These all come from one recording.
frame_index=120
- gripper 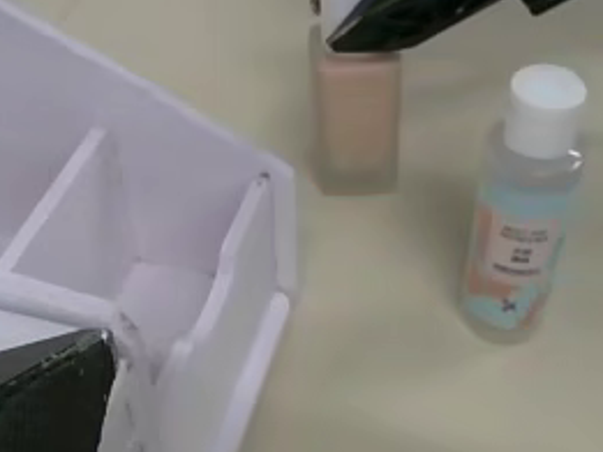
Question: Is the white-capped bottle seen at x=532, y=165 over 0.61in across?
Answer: yes

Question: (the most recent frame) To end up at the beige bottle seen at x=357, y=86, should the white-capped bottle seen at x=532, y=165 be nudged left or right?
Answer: left

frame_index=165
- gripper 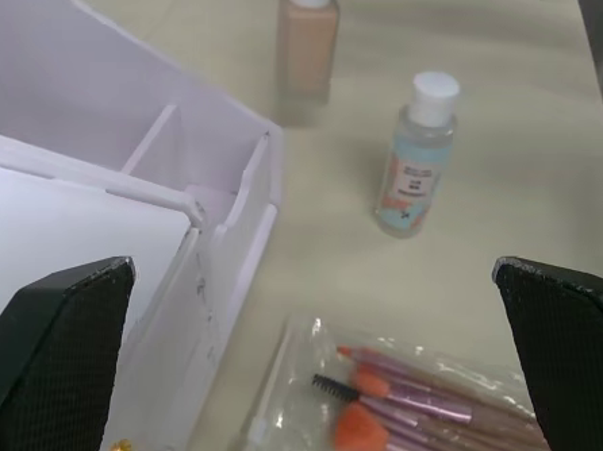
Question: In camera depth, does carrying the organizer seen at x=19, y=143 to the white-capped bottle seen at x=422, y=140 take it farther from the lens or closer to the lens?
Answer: farther

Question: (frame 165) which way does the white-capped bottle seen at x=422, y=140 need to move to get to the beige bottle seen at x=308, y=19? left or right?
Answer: left

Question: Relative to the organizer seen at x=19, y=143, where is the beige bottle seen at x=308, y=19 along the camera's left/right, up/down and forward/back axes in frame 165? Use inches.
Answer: right by 4.5in / up by 3.8in / forward by 5.2in

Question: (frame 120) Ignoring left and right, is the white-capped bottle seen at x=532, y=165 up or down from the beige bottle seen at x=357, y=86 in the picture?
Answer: down

